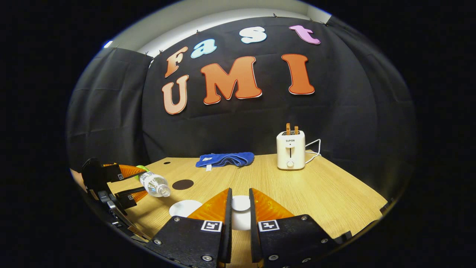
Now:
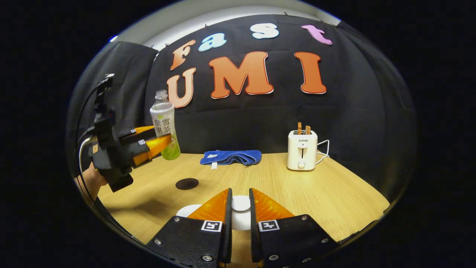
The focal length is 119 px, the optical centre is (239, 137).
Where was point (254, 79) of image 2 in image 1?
[243, 83]
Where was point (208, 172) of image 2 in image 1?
[203, 173]
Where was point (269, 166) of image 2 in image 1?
[260, 166]
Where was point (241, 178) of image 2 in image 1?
[233, 179]
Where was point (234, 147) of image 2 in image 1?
[227, 150]
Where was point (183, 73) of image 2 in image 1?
[177, 81]
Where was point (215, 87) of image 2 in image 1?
[207, 93]
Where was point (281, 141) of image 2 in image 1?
[272, 142]
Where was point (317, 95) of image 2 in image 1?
[305, 96]
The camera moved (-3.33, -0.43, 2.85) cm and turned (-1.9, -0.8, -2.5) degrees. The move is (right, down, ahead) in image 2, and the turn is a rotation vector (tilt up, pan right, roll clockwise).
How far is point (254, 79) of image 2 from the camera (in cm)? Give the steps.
Same point in image 1: (243, 83)
Lens distortion: too large to triangulate
Estimated depth: about 57.4 cm
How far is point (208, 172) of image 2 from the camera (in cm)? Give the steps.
Same point in image 1: (203, 173)
Lens distortion: too large to triangulate
Estimated depth: about 49.3 cm
